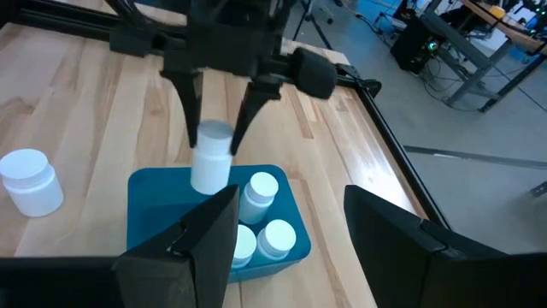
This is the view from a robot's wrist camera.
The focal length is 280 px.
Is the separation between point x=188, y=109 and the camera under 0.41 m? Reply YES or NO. YES
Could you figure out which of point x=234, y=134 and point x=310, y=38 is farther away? point x=310, y=38
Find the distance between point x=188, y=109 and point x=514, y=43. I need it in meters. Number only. 3.482
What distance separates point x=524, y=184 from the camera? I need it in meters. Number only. 2.511
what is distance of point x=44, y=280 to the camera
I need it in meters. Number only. 0.034
